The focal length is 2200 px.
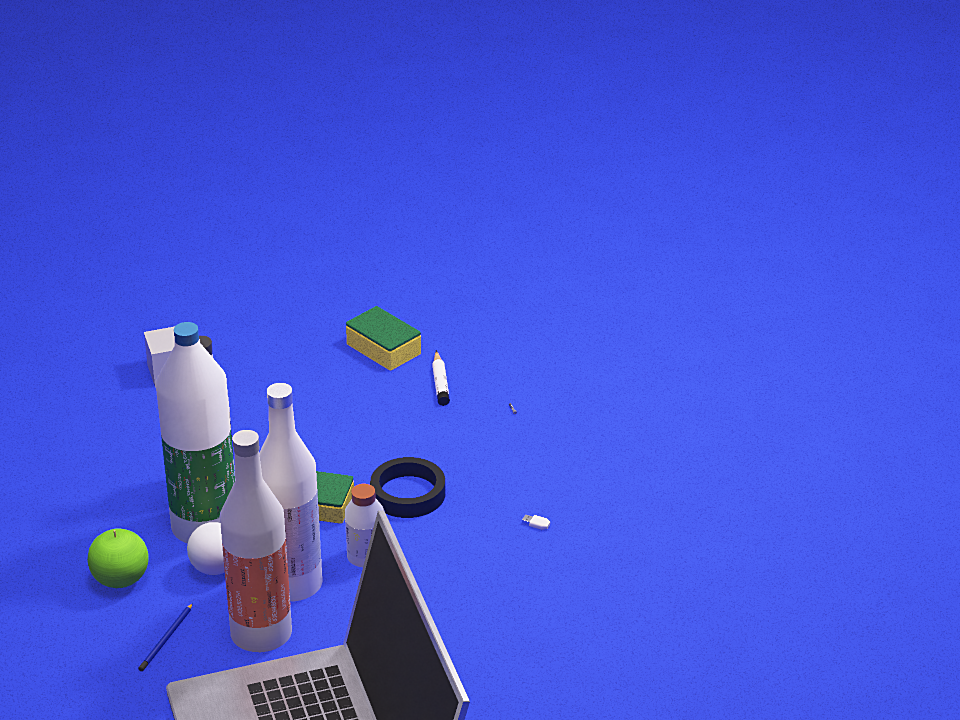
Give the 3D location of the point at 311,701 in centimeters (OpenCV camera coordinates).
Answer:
(-19.9, 40.3, 259.5)

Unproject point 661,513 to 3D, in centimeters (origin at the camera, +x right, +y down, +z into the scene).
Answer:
(23.9, 20.2, 289.7)

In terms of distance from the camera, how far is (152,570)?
9.207ft

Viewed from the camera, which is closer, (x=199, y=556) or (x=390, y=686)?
(x=390, y=686)

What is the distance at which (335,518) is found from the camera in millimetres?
2875

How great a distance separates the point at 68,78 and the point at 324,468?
122.5 centimetres

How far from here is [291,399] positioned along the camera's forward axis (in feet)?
8.58

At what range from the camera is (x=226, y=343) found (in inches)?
126.65

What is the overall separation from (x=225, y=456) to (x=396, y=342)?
43.8cm

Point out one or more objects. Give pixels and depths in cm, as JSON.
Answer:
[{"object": "marker", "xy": [440, 380], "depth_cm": 311.1}]

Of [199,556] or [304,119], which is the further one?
[304,119]

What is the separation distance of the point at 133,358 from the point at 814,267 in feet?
3.43

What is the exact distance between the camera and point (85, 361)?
125.23 inches

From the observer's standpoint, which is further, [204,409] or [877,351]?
[877,351]

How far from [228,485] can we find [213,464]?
51mm

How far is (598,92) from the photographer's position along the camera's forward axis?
3.83 meters

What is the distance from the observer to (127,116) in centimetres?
377.0

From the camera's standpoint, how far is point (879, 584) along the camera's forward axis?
2.78 metres
